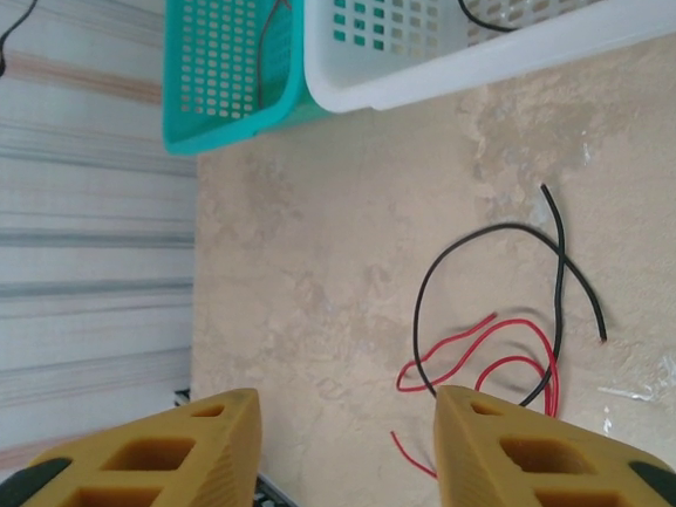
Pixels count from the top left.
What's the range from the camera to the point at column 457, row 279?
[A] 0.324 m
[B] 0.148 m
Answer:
A
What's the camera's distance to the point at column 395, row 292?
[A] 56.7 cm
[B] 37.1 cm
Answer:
B
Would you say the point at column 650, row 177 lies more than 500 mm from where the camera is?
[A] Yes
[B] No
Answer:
B
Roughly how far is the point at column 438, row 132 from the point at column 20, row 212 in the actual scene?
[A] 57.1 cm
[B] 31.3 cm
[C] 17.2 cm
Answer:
A
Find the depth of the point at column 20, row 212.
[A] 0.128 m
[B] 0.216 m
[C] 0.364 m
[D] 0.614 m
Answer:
D
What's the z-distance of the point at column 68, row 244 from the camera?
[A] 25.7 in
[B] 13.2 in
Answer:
A
